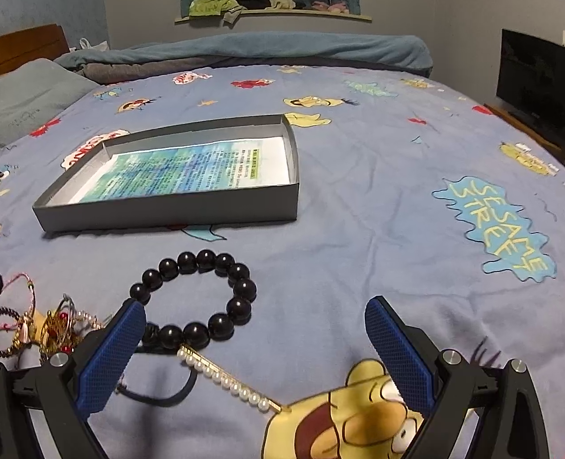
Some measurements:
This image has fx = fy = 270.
please estimate depth for the spot at pixel (394, 321)
=> 0.091 m.
Give a pixel on a blue cartoon-print bedspread, and its distance along the optical axis in meters.
=> (390, 246), 0.207 m
